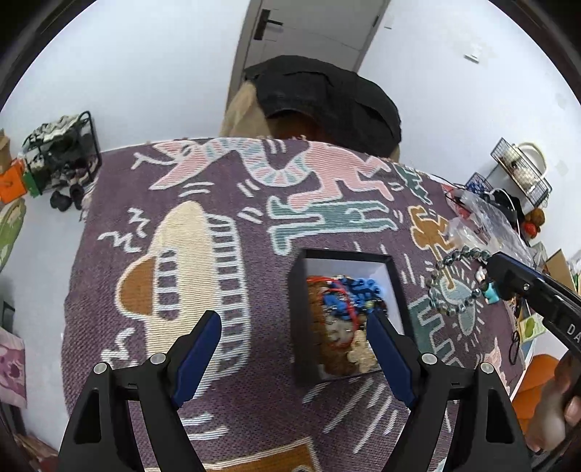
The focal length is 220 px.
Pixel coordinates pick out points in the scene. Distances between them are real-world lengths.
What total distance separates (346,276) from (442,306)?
191 millimetres

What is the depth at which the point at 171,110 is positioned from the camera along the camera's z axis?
3.696ft

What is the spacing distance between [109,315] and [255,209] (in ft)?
0.72

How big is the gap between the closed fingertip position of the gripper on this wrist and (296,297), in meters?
0.07

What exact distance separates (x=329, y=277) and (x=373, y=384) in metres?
0.13

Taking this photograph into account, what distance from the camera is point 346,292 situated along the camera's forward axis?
0.21 metres

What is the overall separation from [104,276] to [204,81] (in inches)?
57.76

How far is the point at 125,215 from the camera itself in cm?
22.3

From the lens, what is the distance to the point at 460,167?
754 mm

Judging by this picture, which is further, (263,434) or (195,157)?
(195,157)

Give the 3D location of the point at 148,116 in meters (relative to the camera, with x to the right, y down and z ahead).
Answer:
(-0.987, -0.935, 1.079)

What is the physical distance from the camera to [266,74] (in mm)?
411

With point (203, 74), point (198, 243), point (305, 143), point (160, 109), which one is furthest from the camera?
point (160, 109)

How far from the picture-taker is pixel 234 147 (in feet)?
1.07

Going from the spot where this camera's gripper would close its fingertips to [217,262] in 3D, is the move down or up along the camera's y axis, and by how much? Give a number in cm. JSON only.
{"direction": "up", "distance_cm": 2.4}

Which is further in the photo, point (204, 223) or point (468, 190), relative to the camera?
point (468, 190)

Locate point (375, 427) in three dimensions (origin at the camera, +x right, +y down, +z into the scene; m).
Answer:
(0.086, 0.182, 0.168)

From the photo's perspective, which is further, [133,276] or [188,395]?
[133,276]

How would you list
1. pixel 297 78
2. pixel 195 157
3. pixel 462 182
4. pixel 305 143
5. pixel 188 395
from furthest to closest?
pixel 462 182 → pixel 297 78 → pixel 305 143 → pixel 195 157 → pixel 188 395

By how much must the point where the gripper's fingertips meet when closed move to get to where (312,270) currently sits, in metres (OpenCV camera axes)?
(0.019, -0.017, 0.088)

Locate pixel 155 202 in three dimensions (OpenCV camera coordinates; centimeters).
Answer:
(-18.0, -6.6, 24.9)

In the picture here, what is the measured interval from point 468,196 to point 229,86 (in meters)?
1.48

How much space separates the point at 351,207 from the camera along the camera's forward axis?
0.34 metres

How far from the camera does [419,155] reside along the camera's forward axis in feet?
3.15

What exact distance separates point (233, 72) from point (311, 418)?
1628mm

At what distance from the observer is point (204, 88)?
3.563ft

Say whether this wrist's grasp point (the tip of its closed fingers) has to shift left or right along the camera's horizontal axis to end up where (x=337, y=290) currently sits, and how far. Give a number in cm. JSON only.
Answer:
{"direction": "right", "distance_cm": 4.4}
